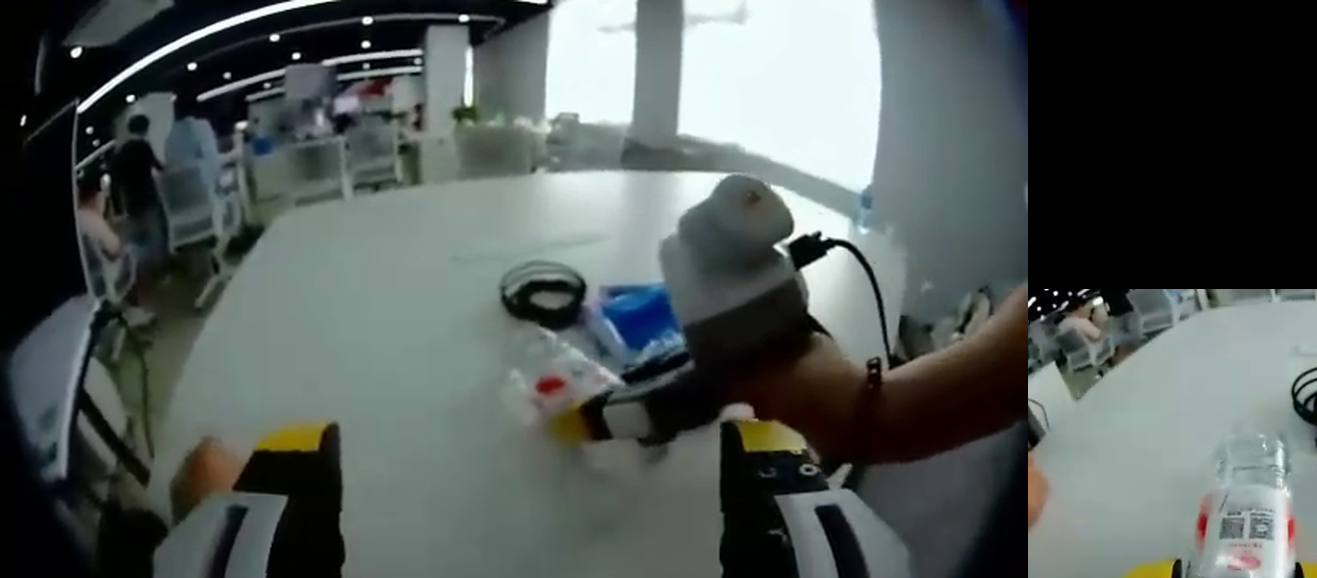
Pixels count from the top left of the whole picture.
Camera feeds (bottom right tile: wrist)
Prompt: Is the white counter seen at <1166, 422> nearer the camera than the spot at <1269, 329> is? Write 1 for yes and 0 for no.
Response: 1

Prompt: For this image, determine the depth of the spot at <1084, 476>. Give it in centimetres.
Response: roughly 27.4 centimetres

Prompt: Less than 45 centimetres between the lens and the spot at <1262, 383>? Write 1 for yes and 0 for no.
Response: 1

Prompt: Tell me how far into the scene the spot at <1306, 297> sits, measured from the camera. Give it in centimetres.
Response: roughly 206.5 centimetres

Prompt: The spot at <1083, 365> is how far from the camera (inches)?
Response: roughly 95.4 inches

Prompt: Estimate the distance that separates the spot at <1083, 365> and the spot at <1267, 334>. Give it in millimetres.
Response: roughly 2385 millimetres

